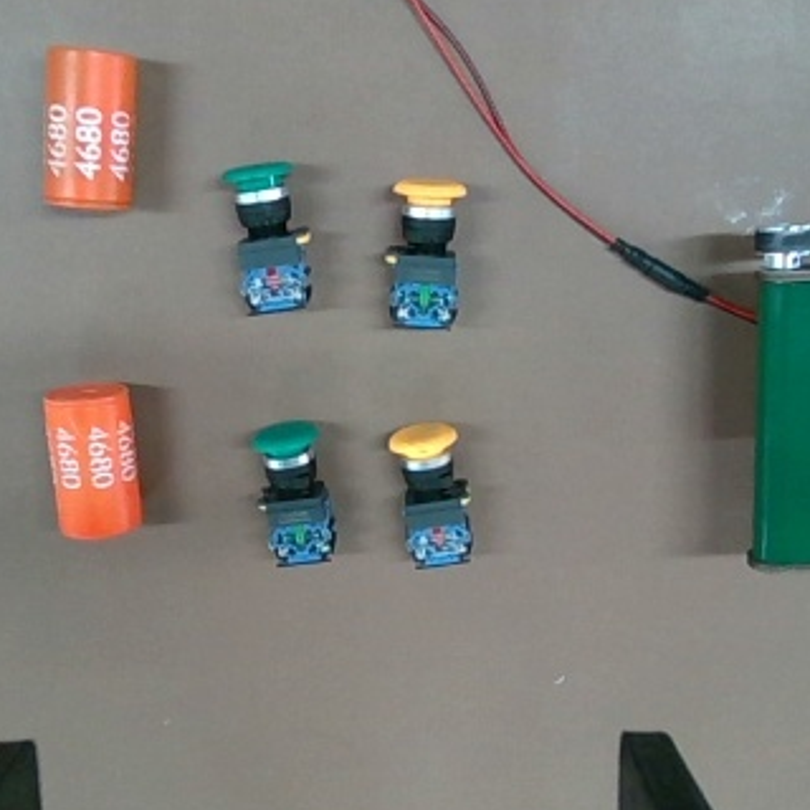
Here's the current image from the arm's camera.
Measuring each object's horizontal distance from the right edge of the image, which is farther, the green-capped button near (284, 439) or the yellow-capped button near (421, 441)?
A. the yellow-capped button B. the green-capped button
B
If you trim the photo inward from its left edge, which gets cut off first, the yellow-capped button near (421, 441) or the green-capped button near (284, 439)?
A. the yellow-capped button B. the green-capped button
B
